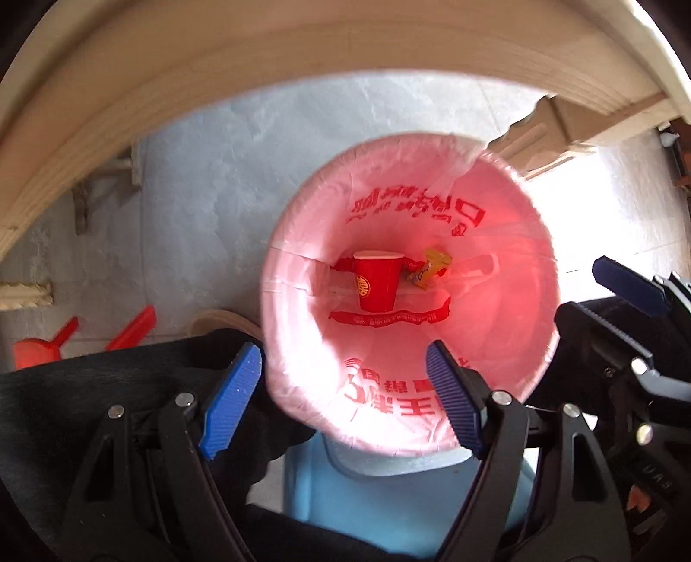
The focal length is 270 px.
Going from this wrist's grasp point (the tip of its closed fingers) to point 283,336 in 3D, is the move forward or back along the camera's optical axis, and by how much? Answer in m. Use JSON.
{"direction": "forward", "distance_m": 0.045}

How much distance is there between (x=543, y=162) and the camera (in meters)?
0.23

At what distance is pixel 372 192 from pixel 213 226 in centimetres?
33.4

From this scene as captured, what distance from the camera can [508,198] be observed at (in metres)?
0.20

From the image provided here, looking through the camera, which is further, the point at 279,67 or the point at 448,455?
the point at 448,455

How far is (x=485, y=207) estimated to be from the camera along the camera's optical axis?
0.764 ft

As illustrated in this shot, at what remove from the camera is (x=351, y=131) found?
1.462ft

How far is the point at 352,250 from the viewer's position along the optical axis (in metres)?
0.39

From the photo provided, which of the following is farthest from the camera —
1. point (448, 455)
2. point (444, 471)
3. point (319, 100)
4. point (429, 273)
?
point (319, 100)

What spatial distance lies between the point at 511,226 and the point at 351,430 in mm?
229

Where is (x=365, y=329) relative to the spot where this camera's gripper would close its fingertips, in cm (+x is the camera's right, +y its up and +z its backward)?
(3.0, -4.3, -26.9)

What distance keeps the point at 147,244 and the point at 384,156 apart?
1.653ft

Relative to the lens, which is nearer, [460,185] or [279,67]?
[279,67]

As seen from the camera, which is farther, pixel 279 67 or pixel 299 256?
pixel 299 256

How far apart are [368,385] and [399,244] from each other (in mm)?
213

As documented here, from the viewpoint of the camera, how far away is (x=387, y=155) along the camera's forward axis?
0.18 meters

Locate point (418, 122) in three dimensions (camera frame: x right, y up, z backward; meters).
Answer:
(0.145, 0.310, -0.450)

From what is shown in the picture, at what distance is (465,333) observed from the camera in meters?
0.31

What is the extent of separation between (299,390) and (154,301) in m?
0.44

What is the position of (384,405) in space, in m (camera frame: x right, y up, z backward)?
(0.037, -0.123, -0.234)

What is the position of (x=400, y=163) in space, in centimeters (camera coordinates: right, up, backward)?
(4.5, 9.2, -19.7)

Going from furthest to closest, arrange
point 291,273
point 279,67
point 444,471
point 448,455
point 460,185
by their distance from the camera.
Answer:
point 448,455 → point 444,471 → point 460,185 → point 291,273 → point 279,67

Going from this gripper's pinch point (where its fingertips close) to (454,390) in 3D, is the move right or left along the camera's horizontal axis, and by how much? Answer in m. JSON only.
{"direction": "right", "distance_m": 0.039}

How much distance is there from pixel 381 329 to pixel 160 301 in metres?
0.43

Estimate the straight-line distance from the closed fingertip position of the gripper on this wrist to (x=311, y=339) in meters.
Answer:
0.12

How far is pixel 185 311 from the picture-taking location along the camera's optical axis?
0.44 meters

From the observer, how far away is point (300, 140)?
0.44m
